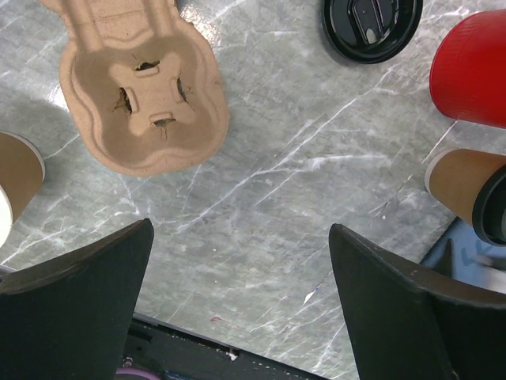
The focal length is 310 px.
Q: How far the fingers are from the lid at pixel (368, 31)?
A: 24.1 centimeters
Q: How much space is there between your fingertips and the red cup at pixel (468, 71)?
A: 27.1 centimeters
